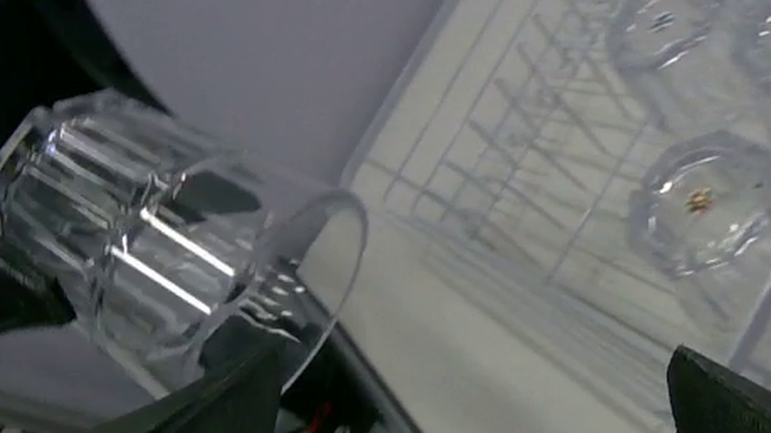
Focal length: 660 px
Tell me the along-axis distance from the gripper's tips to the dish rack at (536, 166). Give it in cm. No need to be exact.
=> 33
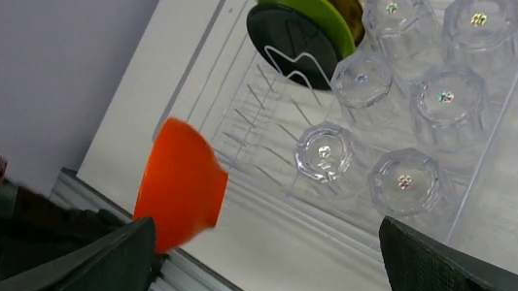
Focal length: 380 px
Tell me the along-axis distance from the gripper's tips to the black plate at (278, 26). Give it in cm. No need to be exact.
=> 34
